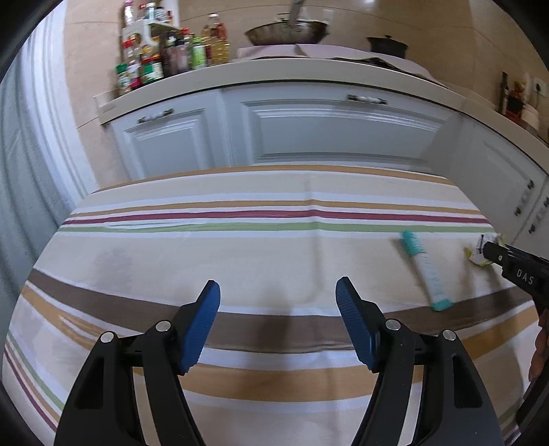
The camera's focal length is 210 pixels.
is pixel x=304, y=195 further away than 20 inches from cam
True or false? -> false
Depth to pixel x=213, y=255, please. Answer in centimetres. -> 19.4 centimetres
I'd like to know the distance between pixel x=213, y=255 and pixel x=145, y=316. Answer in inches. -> 3.5 inches
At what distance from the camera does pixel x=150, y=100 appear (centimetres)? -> 42.6 centimetres
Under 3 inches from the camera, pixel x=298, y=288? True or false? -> false
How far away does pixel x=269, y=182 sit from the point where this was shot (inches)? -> 11.2 inches
